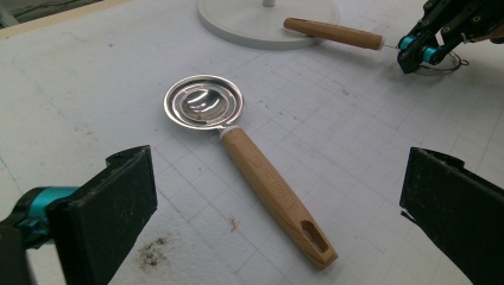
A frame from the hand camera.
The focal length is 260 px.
Is the breadth of the wooden handle at column 275, row 192 smaller than 0.4 inches?
A. Yes
B. No
B. No
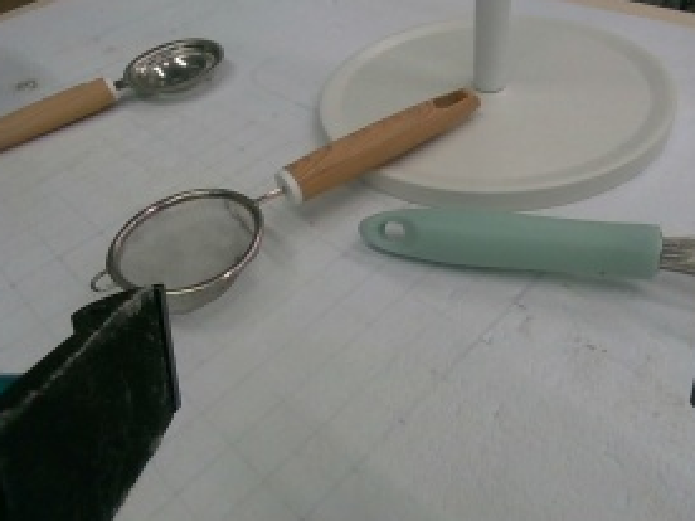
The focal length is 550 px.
Is the breadth of the mint-green handle at column 477, row 237 smaller than 1.6 inches?
A. Yes
B. No
A. Yes
